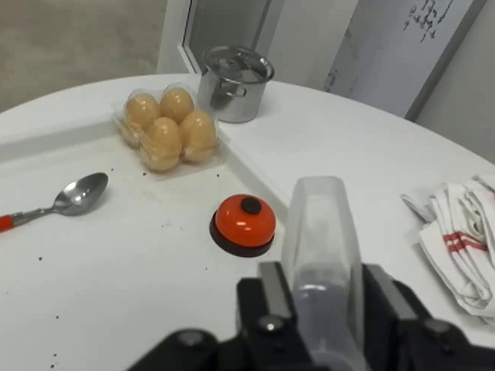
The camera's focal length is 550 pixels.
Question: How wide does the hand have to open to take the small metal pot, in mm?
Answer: I'd estimate 85 mm.

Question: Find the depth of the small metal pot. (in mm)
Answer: 705 mm.

